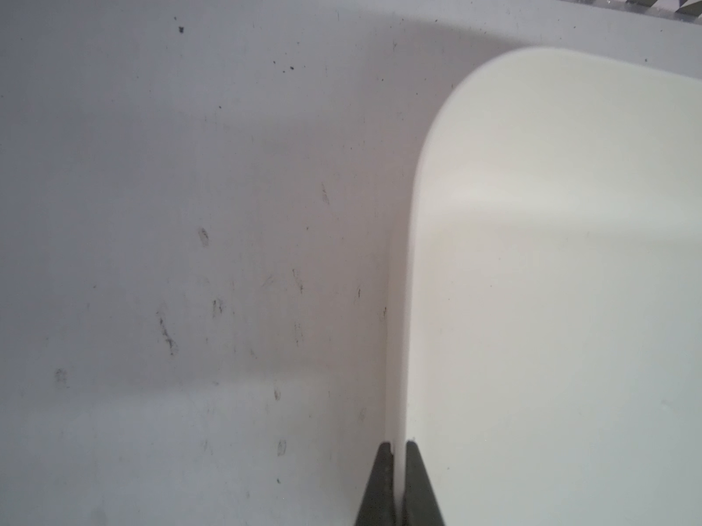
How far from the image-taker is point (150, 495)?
13.2 centimetres

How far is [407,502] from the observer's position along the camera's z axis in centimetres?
6.4

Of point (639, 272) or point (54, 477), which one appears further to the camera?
point (639, 272)

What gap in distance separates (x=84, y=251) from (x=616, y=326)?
26.6 cm

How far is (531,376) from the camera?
139mm

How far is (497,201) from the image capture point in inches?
5.68

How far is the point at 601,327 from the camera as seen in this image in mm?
145

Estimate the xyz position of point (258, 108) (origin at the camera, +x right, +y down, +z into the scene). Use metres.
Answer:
(-0.048, -0.076, 0.163)

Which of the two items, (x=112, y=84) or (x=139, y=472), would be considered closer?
(x=139, y=472)

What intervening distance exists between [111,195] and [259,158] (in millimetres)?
68

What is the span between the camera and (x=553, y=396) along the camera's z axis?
5.45 inches

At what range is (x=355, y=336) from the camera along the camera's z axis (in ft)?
0.494

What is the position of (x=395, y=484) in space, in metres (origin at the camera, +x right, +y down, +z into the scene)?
(0.012, 0.054, 0.073)

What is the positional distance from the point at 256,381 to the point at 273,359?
0.040 ft

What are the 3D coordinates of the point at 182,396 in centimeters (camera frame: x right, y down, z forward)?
(-7.6, 5.8, 13.9)

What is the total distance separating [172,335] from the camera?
0.142 meters

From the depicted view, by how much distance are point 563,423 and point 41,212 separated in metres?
0.263

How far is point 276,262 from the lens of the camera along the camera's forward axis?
152 mm

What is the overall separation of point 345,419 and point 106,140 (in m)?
0.170

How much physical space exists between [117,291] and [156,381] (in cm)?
4.2
